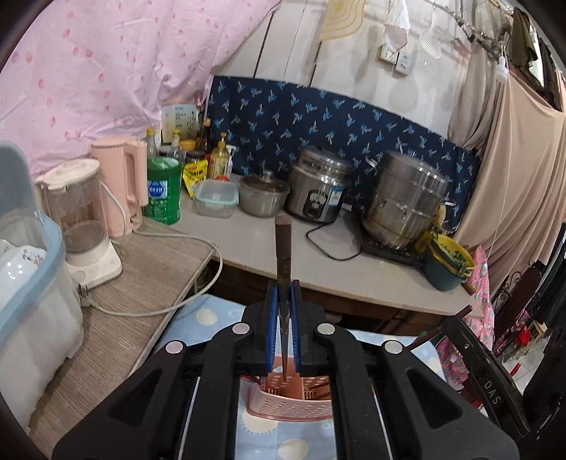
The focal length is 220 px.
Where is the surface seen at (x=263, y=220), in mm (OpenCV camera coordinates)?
(-71, -30, 764)

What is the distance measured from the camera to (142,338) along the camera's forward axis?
0.891ft

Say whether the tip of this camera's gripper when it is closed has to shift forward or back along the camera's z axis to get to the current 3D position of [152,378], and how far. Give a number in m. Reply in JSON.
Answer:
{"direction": "back", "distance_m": 0.084}

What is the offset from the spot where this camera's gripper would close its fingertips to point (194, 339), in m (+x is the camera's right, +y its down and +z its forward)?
(-0.175, 0.182, 0.233)

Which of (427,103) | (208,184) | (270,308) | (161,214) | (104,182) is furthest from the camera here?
(427,103)

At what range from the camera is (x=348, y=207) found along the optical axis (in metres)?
1.08

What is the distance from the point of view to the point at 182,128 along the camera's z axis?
2.605 ft

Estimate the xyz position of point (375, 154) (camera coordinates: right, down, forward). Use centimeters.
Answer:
(42.4, -34.7, 90.3)

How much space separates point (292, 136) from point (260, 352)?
39.05 inches

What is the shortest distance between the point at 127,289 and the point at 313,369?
0.43 m

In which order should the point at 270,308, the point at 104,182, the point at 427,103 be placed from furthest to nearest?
the point at 427,103 > the point at 104,182 > the point at 270,308

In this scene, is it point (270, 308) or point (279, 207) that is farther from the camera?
point (279, 207)

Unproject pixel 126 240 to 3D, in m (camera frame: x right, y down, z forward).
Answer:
(-0.401, 0.029, 0.447)

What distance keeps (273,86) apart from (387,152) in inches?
22.63

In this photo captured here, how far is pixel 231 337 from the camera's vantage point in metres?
0.07

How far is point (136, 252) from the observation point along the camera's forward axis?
1.410 ft

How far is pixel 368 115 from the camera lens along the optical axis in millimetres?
823

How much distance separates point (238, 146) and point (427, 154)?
3.115 feet

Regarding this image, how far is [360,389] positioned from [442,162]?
118.6cm

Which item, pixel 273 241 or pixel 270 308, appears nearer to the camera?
pixel 270 308

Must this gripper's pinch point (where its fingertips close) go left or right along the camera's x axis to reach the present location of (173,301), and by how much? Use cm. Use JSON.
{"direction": "left", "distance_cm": 20.9}

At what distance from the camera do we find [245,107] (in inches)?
35.44

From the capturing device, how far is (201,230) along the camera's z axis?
62.2 cm

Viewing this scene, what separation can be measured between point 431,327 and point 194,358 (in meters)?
1.06

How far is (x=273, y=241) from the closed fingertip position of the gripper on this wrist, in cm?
53.4

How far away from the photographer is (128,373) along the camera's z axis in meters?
0.21

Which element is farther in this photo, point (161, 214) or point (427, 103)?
point (427, 103)
